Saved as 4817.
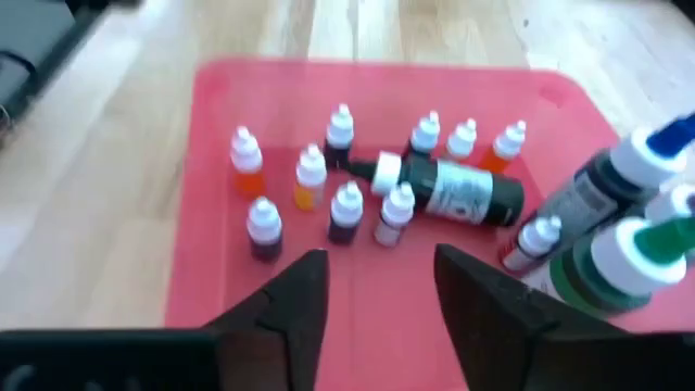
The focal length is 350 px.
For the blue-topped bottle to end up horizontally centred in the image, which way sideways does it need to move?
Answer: left
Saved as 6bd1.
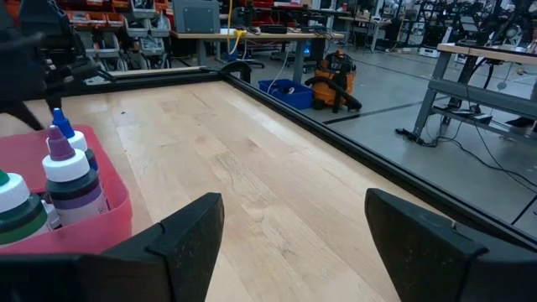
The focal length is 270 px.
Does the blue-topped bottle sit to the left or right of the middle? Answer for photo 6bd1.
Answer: left
